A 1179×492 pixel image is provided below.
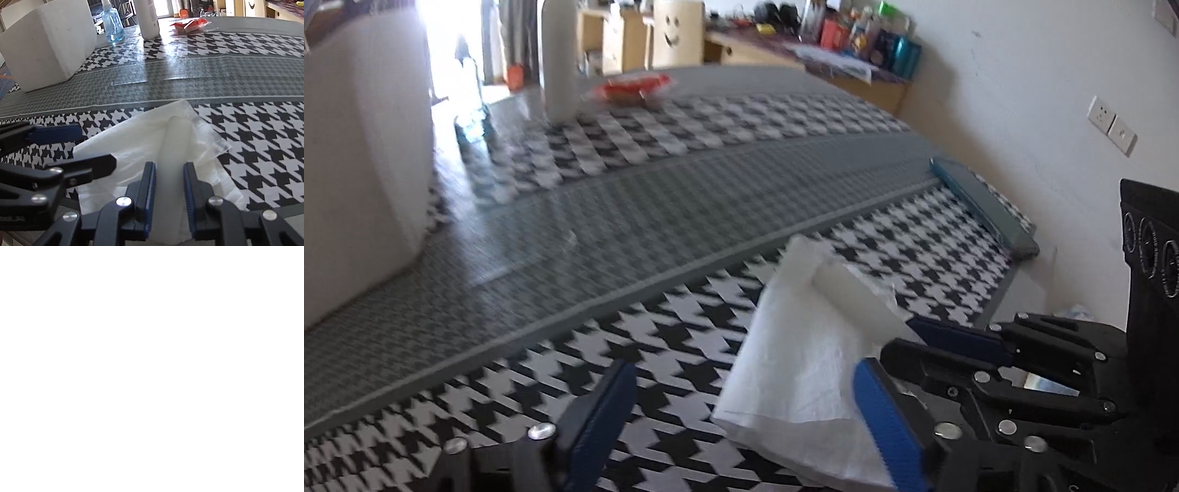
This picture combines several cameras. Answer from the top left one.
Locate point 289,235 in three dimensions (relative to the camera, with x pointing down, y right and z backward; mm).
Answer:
(45, 52, -43)

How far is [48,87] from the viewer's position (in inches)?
12.81

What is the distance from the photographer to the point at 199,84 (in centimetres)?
21.3

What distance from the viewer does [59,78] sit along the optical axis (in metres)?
0.311

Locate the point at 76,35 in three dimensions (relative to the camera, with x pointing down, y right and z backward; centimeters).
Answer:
(-18.3, -16.4, -32.5)

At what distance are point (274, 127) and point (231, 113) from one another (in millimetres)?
46

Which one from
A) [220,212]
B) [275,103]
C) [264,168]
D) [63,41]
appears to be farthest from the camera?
[63,41]

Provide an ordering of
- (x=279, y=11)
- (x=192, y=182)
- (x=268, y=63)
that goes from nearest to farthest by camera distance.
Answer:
(x=192, y=182) → (x=268, y=63) → (x=279, y=11)

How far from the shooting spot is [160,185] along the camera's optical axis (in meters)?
0.115

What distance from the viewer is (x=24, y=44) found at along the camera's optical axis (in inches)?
10.10

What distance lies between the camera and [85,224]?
0.068m

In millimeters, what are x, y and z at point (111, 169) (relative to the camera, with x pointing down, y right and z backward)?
(36, -32, -134)

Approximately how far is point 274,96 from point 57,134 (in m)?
0.237

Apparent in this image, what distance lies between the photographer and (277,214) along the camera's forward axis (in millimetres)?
57

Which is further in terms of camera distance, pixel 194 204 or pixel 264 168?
pixel 264 168

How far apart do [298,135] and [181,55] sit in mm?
215

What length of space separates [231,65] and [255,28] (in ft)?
0.751

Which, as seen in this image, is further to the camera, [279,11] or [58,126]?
[279,11]

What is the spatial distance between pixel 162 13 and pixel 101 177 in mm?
4012

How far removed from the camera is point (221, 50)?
0.882 ft

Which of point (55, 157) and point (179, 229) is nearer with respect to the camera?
point (179, 229)

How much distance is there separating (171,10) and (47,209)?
402.2 cm

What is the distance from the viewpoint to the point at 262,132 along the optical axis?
0.141 metres
